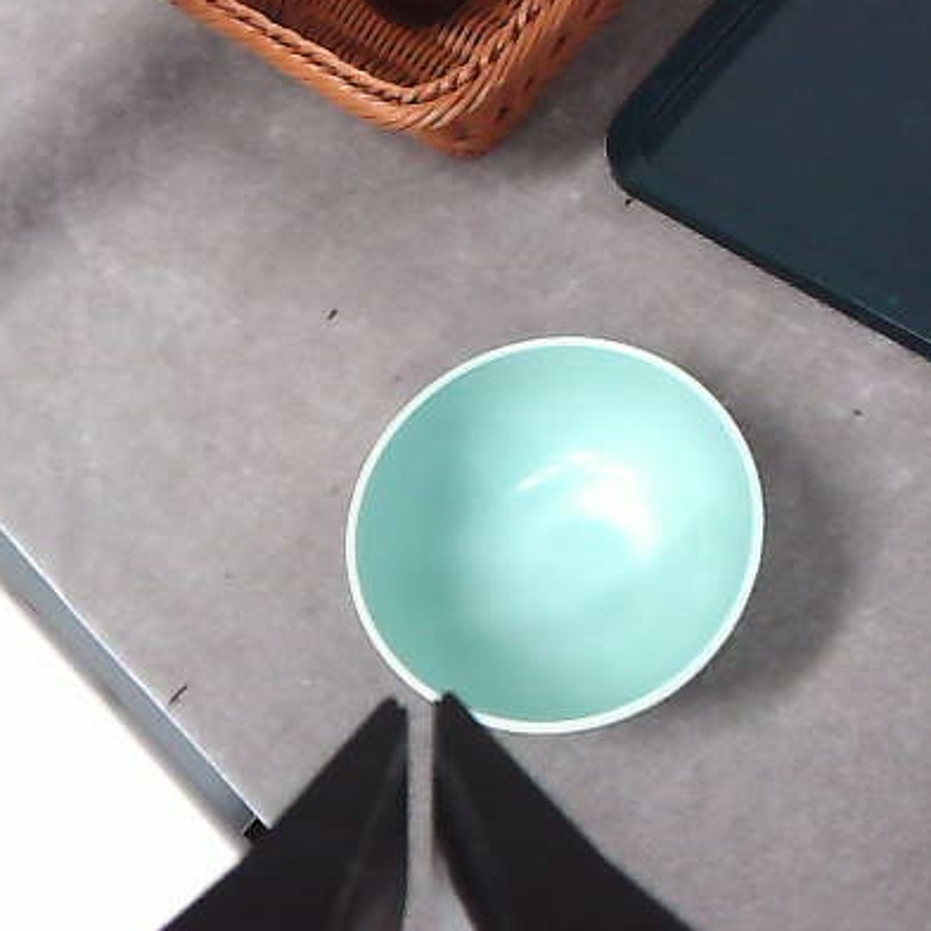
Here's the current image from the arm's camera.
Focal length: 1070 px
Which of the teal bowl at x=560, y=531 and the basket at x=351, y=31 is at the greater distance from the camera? the basket
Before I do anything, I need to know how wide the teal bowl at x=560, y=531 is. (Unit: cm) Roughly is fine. 12cm
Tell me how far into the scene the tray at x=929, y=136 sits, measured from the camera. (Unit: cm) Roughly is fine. 37cm
